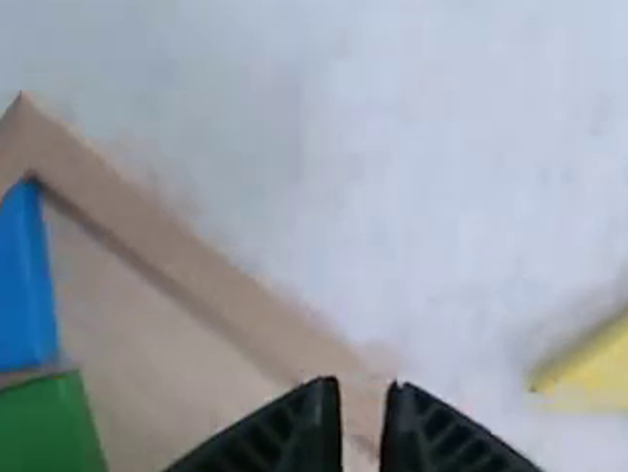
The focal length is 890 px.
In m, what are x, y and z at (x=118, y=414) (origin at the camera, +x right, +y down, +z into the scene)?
(-0.041, 0.037, 0.186)

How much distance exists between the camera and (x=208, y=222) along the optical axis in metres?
0.18

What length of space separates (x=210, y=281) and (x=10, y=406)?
4.7 centimetres

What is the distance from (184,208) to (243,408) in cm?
4.3

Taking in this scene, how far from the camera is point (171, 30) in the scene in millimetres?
183

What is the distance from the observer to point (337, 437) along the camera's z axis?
12.6 centimetres

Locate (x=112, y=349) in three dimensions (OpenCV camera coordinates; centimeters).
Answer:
(-4.2, 2.3, 18.5)

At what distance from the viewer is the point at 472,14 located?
0.17 metres

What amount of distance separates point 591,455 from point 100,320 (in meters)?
0.10

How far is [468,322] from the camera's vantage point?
0.589 ft

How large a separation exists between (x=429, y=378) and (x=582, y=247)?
4.1 cm

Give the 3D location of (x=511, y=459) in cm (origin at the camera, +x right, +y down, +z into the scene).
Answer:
(2.4, 2.8, 10.8)

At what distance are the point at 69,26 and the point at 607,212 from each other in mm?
115

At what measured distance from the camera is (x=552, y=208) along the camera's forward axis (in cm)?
17.6

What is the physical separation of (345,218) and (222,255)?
0.086 ft

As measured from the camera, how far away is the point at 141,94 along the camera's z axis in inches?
7.28

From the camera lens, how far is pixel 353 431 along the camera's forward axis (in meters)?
0.18

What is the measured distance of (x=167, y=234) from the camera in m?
0.18
